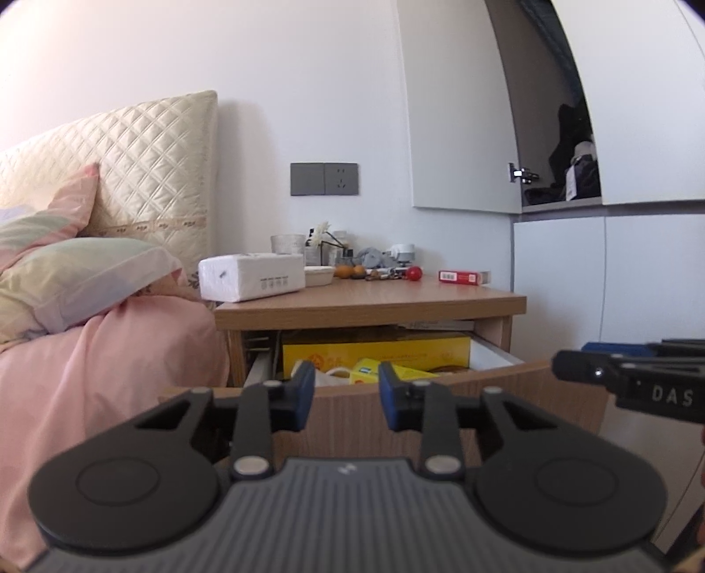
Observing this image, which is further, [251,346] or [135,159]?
[135,159]

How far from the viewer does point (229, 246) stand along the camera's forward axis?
30.28 inches

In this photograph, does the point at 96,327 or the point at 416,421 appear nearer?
the point at 416,421

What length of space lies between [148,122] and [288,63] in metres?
0.41

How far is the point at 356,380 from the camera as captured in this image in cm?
34.2

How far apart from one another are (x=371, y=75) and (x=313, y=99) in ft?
0.60

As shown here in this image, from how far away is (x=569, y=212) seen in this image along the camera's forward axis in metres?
0.68

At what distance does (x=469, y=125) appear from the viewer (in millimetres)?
798

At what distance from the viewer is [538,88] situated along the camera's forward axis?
31.71 inches

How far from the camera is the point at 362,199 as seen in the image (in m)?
0.81

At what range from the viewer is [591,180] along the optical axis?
0.59 m

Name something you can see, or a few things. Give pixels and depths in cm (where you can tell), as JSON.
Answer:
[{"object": "grey wall socket", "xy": [324, 179], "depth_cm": 78.7}, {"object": "white tissue pack", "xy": [251, 278], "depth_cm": 40.3}, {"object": "smaller yellow pack", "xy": [375, 370]}, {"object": "red ball", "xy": [413, 273], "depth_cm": 61.7}, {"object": "red box", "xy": [463, 277], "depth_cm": 54.4}, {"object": "wooden nightstand", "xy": [370, 304], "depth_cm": 37.0}]

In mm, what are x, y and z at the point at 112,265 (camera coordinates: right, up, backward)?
(-330, 39, -364)

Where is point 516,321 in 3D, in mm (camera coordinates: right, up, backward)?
(500, -87, -888)

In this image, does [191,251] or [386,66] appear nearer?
[191,251]

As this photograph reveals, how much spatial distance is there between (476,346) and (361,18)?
96.2 cm

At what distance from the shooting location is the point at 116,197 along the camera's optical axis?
0.57 meters

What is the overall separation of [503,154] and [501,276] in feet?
1.20
